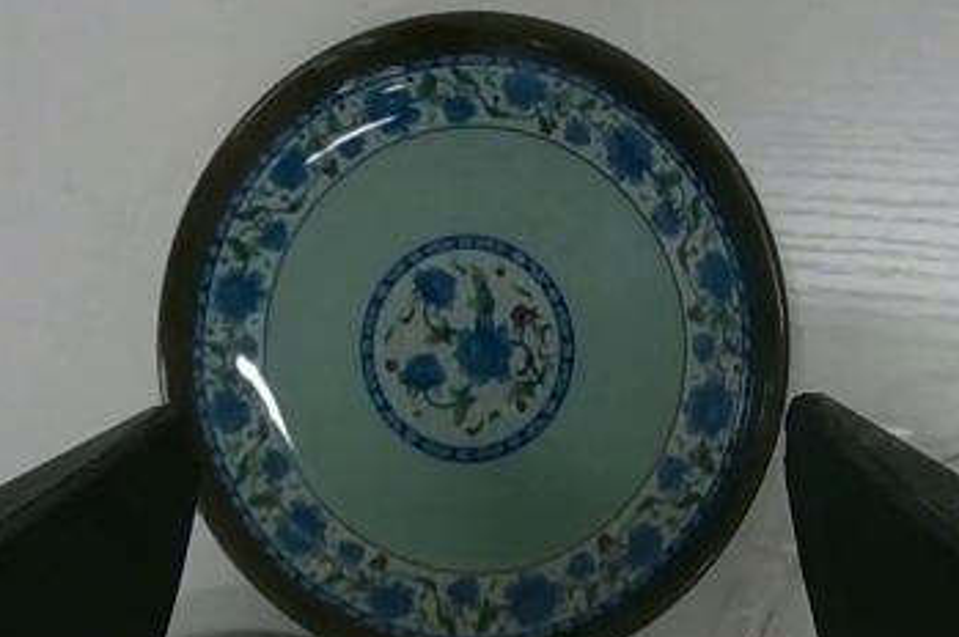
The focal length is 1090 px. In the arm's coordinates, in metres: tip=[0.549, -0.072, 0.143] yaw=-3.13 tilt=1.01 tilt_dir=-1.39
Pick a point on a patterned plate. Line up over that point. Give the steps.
Patterned plate: at (476, 289)
Where the gripper would land: (625, 416)
Error right in the picture ~ -0.035 m
Error up in the picture ~ 0.030 m
Picture right, in the arm's axes = (cos(yaw), sin(yaw)) = (cos(-3.13), sin(-3.13)) = (-1.000, -0.012)
Picture up, in the arm's axes = (-sin(yaw), cos(yaw)) = (0.012, -1.000)
Move = error right * picture right + error up * picture up = -0.035 * (-1.000, -0.012) + 0.030 * (0.012, -1.000) = (0.035, -0.030) m
New position = tip + move = (0.549, -0.072) + (0.035, -0.030) = (0.584, -0.102) m
Length of the move = sqrt(0.035**2 + (-0.030)**2) = 0.046 m
Already lined up (within 0.02 m)? 0.046 >= 0.02, so no
